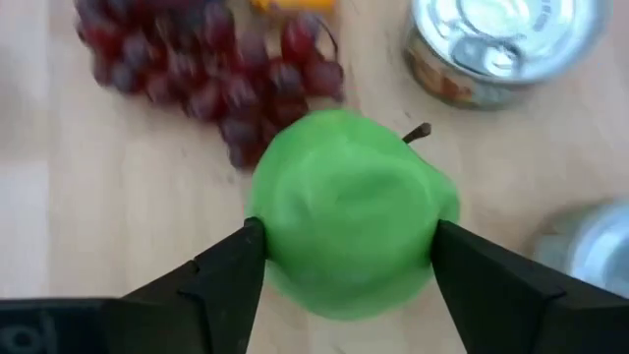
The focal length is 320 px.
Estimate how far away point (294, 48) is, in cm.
13.8
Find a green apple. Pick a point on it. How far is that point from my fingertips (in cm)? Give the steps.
Where the fingertips would meet: pixel (346, 234), depth ≈ 10.9 cm
Green apple: pixel (349, 226), depth ≈ 9.2 cm
Forward = object depth - fingertip depth = 9.2 - 10.9 = -1.7 cm
Right of the fingertips ≈ -0.1 cm
Down from the fingertips ≈ -0.5 cm
Straight-line distance = √(forward² + right² + down²) = √((-1.7)² + (-0.1)² + (-0.5)²) = 1.8 cm
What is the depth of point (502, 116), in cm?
17.0
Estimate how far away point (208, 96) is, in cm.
14.2
